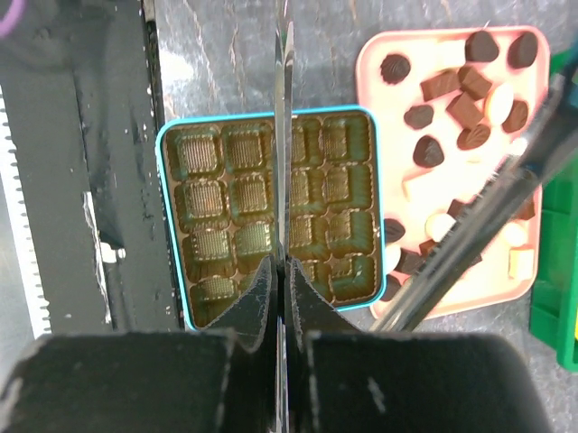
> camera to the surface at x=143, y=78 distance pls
About 305 mm.
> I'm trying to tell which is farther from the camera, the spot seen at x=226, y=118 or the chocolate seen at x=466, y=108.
Probably the chocolate.
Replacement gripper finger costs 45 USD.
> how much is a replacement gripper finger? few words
45 USD
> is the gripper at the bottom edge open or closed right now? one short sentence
The gripper looks closed.
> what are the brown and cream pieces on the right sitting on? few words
on a pink tray
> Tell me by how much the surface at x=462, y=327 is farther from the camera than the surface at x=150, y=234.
Close to 104 mm.
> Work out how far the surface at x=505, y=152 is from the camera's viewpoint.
394 mm.
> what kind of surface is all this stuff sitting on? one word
Table
